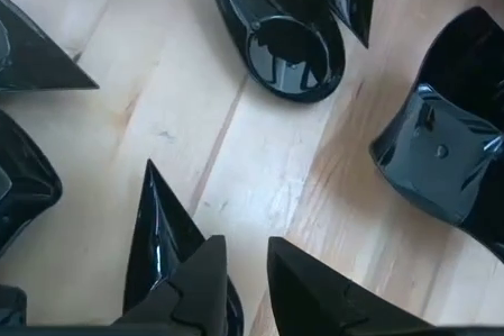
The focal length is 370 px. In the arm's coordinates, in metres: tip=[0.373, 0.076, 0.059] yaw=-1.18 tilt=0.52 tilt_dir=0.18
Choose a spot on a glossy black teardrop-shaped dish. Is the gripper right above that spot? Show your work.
Glossy black teardrop-shaped dish: pixel (158, 237)
Where the gripper would land: (220, 245)
Error right in the image ~ -0.027 m
Error up in the image ~ 0.003 m
Image right, in the arm's axes = (cos(yaw), sin(yaw)) = (cos(-1.18), sin(-1.18)) = (0.381, -0.925)
Image up, in the arm's axes = (-sin(yaw), cos(yaw)) = (0.925, 0.381)
Move = error right * image right + error up * image up = -0.027 * (0.381, -0.925) + 0.003 * (0.925, 0.381) = (-0.008, 0.026) m
Target = tip + move = (0.373, 0.076) + (-0.008, 0.026) = (0.365, 0.102) m
Length of the move = sqrt((-0.008)**2 + 0.026**2) = 0.027 m
Lined up (within 0.02 m)? 0.027 >= 0.02, so no
